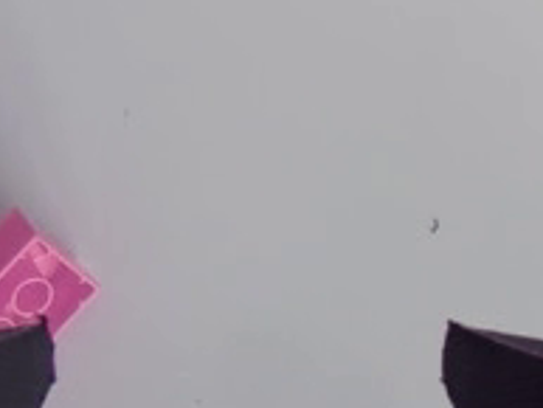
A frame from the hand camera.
Has the point at (310, 271) got more than 46 centimeters of space between it and the camera? Answer yes or no. no
Could you check if the point at (153, 223) is closer to the camera than 10 centimeters? Answer yes or no. no
the depth at the point at (142, 153) (centimetres)? Number only. 20.7
How far off is the point at (113, 381) from whoever took this picture (centimetres)? Number only. 19.0
Compute the depth of the point at (57, 54) in camera coordinates. Give it in centimetres. Number only. 21.5
Give me the depth of the point at (12, 144). Give it in centimetres. Number only. 20.7
